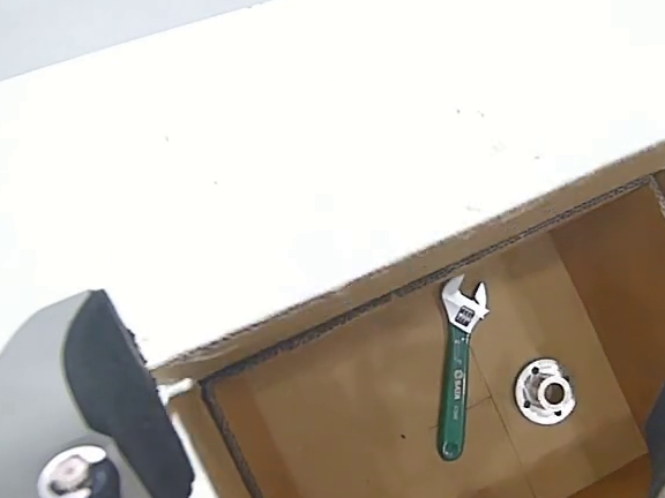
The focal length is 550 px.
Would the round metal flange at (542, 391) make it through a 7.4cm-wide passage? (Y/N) Y
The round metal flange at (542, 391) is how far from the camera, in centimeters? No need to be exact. approximately 47cm
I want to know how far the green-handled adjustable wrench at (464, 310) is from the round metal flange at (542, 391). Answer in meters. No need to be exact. approximately 0.10m
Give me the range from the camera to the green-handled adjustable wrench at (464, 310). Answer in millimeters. approximately 469mm
